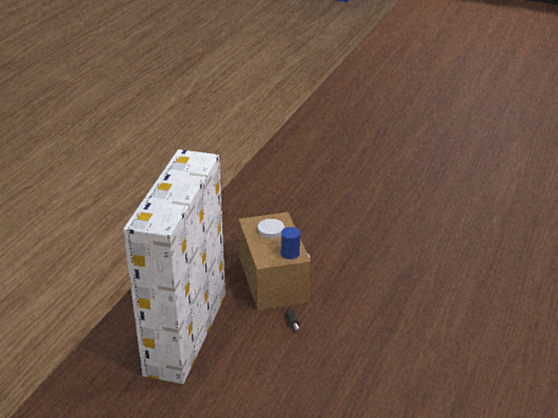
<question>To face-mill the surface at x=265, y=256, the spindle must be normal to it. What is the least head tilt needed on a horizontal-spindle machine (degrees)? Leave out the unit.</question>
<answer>90</answer>
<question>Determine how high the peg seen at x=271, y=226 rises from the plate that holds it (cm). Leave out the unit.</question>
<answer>0.7</answer>
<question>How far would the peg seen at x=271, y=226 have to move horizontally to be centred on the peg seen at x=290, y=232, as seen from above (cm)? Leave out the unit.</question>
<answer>5.1</answer>
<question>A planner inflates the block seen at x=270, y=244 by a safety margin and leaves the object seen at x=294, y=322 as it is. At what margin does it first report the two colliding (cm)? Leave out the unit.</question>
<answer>1.4</answer>
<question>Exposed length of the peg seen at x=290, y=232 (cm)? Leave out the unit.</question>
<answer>3.0</answer>
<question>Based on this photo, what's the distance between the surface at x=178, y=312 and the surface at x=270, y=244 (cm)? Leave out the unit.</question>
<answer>19.0</answer>
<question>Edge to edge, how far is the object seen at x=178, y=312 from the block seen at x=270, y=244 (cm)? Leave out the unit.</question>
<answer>3.2</answer>
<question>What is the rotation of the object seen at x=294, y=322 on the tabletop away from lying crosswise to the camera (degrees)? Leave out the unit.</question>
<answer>74</answer>
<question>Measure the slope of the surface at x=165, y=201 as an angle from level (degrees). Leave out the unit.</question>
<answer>0</answer>
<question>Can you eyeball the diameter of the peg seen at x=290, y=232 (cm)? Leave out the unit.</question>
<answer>2.2</answer>
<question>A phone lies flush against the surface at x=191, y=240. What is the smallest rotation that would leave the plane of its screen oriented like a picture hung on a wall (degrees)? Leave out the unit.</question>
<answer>0</answer>
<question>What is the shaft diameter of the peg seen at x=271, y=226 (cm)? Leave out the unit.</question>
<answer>3.2</answer>
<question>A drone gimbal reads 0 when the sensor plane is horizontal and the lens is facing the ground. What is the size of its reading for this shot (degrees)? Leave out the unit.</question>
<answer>56</answer>
